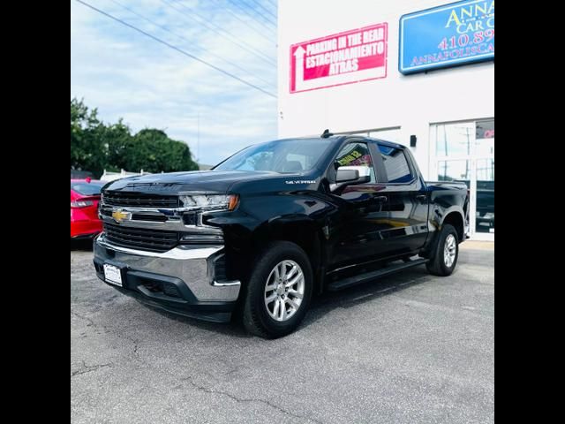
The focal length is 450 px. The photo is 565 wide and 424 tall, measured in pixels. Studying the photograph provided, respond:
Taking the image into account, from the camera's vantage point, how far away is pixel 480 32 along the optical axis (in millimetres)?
10859

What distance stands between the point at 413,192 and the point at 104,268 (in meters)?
3.63

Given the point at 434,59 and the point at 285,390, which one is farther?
the point at 434,59

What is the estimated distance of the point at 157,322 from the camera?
4066 millimetres

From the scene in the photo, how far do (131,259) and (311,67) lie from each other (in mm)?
11953

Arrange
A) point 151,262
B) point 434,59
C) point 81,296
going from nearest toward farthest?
point 151,262
point 81,296
point 434,59

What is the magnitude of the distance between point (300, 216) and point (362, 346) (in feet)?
3.84

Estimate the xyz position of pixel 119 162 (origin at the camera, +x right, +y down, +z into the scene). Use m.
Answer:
(-15.99, -4.81, 43.72)

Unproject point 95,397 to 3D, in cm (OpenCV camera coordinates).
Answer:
(-113, 113, 270)

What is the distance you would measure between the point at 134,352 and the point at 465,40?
10955 mm

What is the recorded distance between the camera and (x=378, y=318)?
4340mm

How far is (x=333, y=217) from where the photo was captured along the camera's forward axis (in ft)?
13.6

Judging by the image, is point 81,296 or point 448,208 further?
point 448,208

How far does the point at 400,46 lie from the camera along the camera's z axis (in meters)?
12.1

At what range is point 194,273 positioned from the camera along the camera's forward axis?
10.7 ft

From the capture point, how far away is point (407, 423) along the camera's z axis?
2436 mm

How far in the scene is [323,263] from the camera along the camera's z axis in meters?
4.14

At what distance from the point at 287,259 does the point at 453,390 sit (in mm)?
1552

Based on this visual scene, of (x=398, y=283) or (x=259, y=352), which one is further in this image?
(x=398, y=283)

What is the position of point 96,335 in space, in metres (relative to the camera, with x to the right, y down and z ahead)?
(-1.58, 1.04, 3.78)

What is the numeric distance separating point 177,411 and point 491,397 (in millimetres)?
1913

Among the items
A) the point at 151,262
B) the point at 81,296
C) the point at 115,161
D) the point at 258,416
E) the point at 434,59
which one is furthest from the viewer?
the point at 115,161

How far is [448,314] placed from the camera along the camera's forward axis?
14.9 feet
